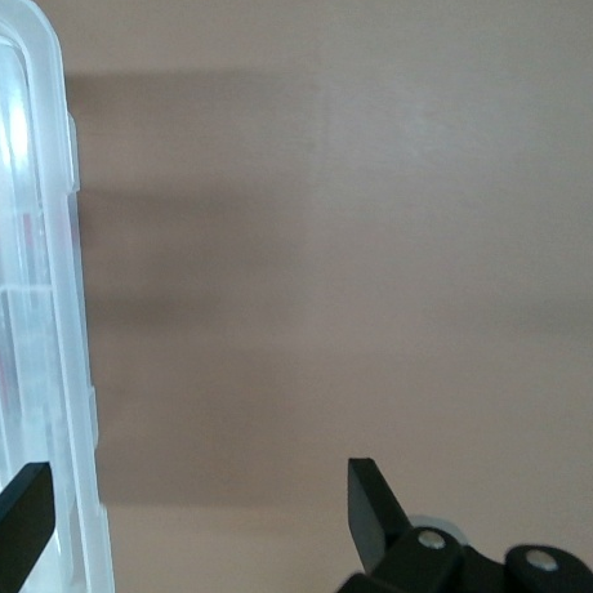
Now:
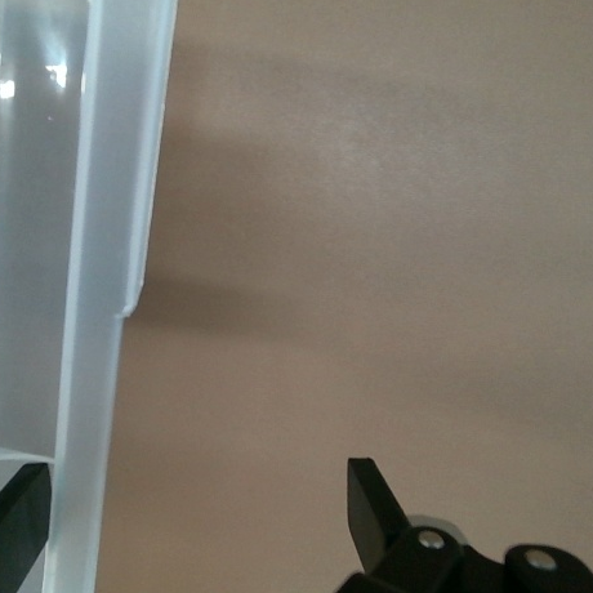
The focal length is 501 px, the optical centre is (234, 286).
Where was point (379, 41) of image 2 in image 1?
[438, 49]
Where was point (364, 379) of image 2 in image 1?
[466, 284]
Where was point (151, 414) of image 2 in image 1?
[317, 337]
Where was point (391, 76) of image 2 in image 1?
[450, 70]
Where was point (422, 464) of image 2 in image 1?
[520, 341]
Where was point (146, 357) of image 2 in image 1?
[308, 295]
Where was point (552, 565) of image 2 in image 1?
on the gripper
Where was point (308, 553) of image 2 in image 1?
[446, 426]
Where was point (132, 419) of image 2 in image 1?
[303, 343]
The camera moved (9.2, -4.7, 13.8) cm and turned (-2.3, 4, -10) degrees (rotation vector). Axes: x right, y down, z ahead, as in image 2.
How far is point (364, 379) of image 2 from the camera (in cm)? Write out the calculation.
Same point in image 1: (466, 284)
Lens distortion: small
With the camera's turn undone = (466, 284) rotated by (2.3, -4, 10) degrees = (423, 300)
Parallax in y = 300 - 379 = -79 px
Pixels from centre = 300 - 286 = 14 px
Depth = (focal length · move down - pixels from centre · move ahead) / parallax = (501 · (-4.7) - 14 · 13.8) / (-79) = (-2354.7 - 193.2) / (-79) = -2547.9 / (-79) = 32.3 cm
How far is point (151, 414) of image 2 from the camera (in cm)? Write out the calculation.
Same point in image 1: (317, 337)
Lens distortion: small
With the camera's turn undone = (317, 337) rotated by (2.3, -4, 10) degrees = (273, 327)
Parallax in x = 273 - 151 = 122 px
Pixels from centre = 273 - 234 = 39 px
Depth = (focal length · move right - pixels from centre · move ahead) / parallax = (501 · 9.2 - 39 · 13.8) / 122 = (4609.2 - 538.2) / 122 = 4071 / 122 = 33.4 cm
